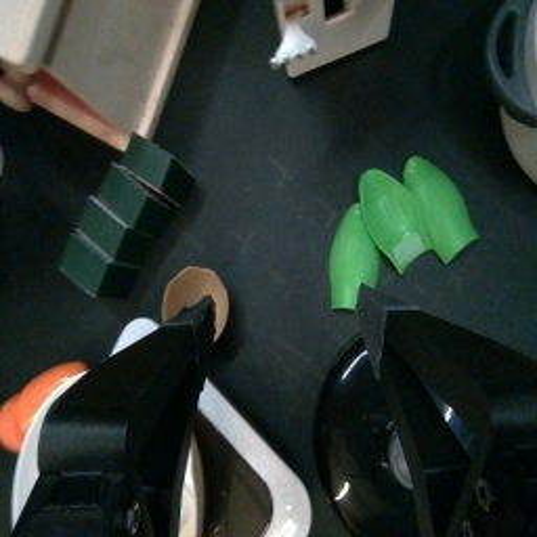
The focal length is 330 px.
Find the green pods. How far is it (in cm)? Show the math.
Pixel: (389, 221)
Endpoints: (366, 228), (415, 209)
Span in pixels = √((415 - 366)² + (228 - 209)²) = 53 px
Physical span ≈ 3.2 cm
Depth = focal length × physical span / span in pixels = 330 × 3.2 / 53 = 19.9 cm
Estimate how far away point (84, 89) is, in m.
0.21
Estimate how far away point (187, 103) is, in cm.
27.0
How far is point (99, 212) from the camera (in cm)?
23.2
